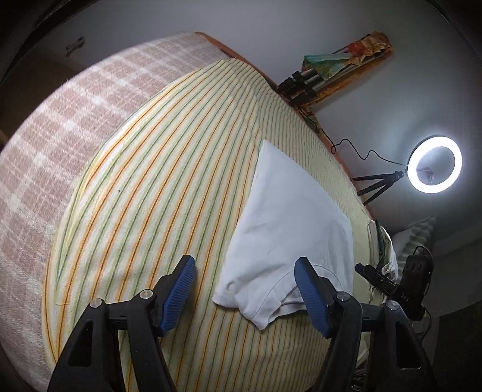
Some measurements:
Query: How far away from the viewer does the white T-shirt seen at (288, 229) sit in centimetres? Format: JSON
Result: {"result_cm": 20.1}
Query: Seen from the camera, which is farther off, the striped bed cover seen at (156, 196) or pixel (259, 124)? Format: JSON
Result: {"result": "pixel (259, 124)"}
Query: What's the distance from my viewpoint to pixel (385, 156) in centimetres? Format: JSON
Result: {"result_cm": 50.7}
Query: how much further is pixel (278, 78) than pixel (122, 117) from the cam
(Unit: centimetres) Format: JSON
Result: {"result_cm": 28.0}
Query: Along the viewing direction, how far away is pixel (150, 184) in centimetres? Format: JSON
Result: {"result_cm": 13.0}
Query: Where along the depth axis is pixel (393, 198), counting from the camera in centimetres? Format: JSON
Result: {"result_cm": 65.9}
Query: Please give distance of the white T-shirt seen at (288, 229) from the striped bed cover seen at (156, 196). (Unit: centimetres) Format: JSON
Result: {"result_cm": 14.0}
